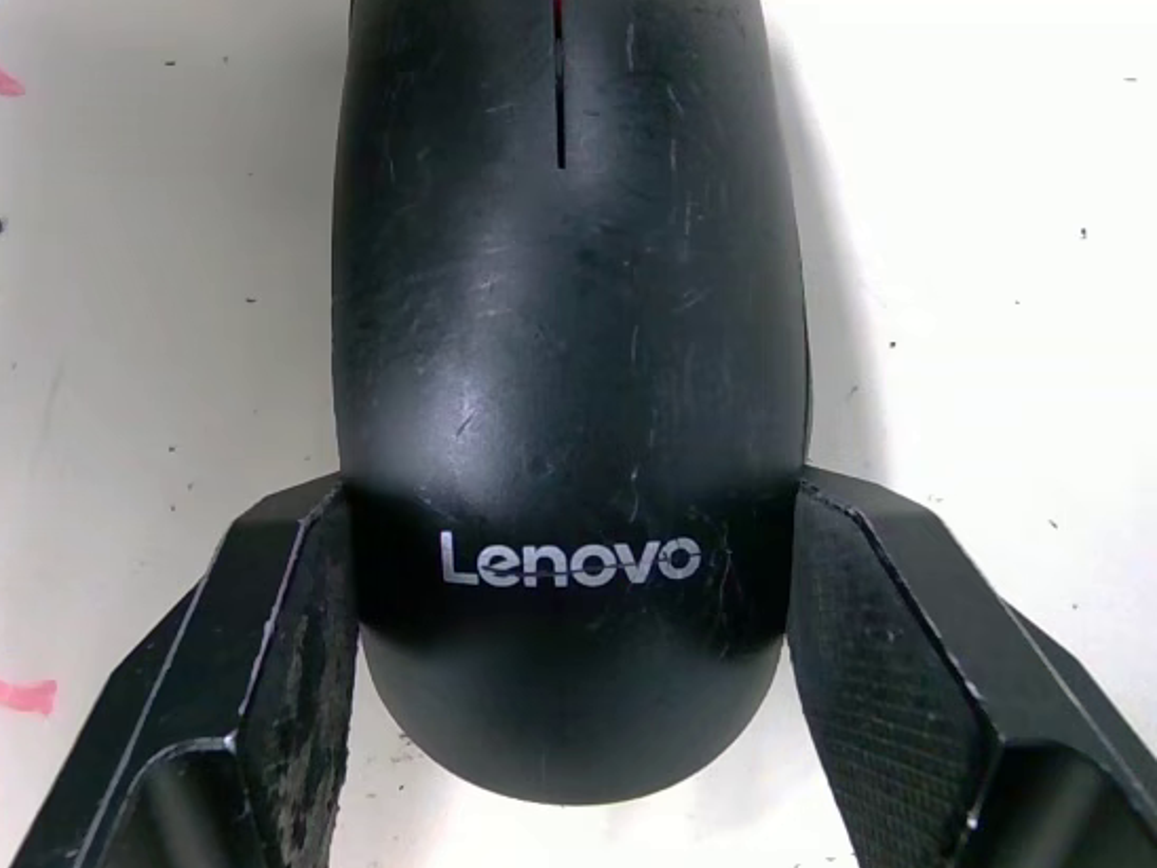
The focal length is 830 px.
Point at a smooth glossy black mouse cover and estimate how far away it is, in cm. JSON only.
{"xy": [573, 368], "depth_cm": 8.3}
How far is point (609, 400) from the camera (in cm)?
8.3
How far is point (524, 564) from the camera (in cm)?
8.2
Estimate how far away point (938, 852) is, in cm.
6.1
